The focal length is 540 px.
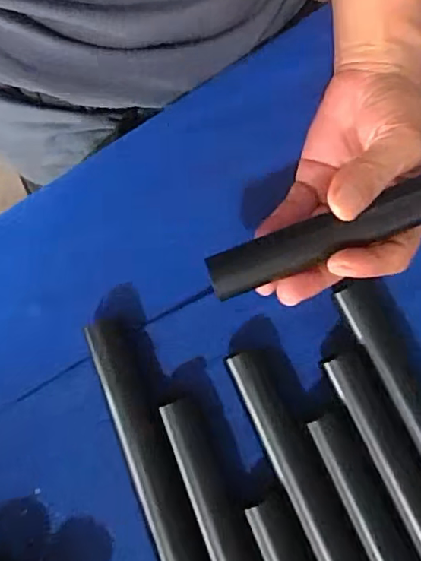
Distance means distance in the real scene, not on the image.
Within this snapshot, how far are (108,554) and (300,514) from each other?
0.362ft

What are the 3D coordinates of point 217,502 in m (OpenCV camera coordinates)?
(0.004, 0.113, 0.336)

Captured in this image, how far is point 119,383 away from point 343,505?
0.141 m

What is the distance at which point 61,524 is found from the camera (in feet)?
1.162

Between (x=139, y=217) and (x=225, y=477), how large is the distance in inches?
6.42

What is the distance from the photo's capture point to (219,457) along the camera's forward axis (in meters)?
0.342

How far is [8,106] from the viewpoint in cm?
40.1

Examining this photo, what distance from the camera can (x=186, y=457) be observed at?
1.103ft

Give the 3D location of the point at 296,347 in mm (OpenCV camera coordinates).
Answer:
(53, 35, 353)

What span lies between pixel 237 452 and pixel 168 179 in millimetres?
174

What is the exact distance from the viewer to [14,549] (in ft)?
1.161

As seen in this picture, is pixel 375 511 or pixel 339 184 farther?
pixel 375 511

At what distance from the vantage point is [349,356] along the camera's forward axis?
0.341m

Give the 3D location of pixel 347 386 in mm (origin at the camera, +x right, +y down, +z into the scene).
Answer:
(79, 55, 339)

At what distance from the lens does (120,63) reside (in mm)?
340

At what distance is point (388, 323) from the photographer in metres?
0.345

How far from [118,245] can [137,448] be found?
0.120m

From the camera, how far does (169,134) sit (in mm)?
376

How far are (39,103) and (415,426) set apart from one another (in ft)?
1.099
